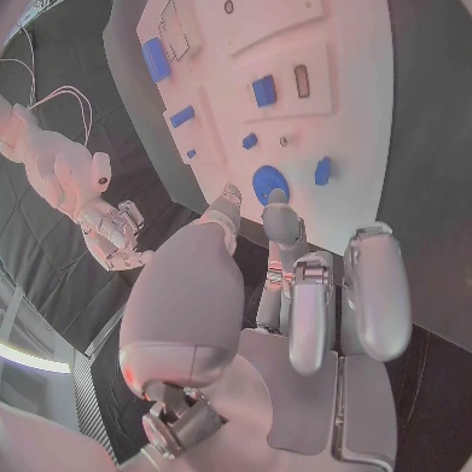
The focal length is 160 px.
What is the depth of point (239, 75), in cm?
14.5
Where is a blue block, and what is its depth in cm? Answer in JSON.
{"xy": [263, 88], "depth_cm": 12.3}
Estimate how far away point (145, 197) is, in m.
1.009
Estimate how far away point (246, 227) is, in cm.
37.2
